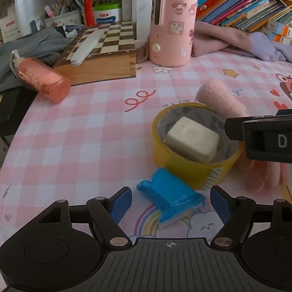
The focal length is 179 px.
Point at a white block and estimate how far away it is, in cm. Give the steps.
Pixel: (193, 139)
Endpoints: (170, 129), (216, 153)
Apparent span = sqrt((216 - 170)^2 + (153 - 129)^2) = 52 px
Real span ≈ 4.4 cm
Distance from the camera = focal length * real span / apparent span = 179 * 4.4 / 52 = 15.1 cm
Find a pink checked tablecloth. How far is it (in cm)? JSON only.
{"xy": [76, 137], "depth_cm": 20.0}
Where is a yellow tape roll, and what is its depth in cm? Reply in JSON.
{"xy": [195, 168], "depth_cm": 14.4}
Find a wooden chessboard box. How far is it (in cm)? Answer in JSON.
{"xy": [100, 53], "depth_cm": 25.1}
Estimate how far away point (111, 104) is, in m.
0.240
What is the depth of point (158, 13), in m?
0.239
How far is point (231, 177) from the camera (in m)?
0.184
